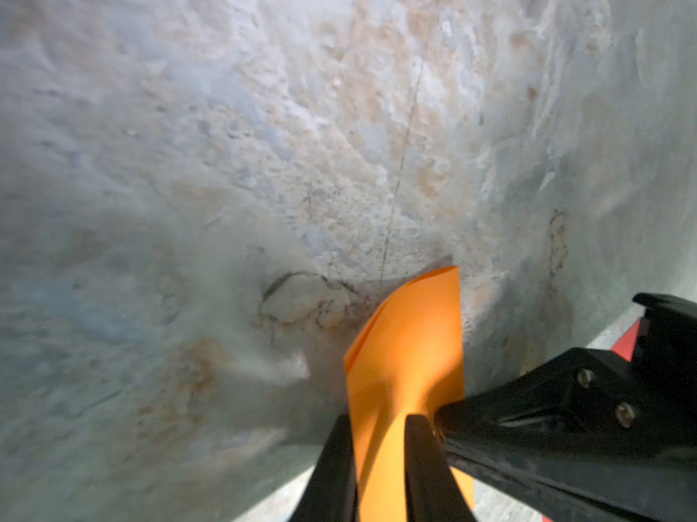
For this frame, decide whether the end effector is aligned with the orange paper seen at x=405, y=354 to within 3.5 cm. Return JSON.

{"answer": true}

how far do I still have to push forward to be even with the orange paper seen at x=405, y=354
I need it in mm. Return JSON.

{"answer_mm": 15}

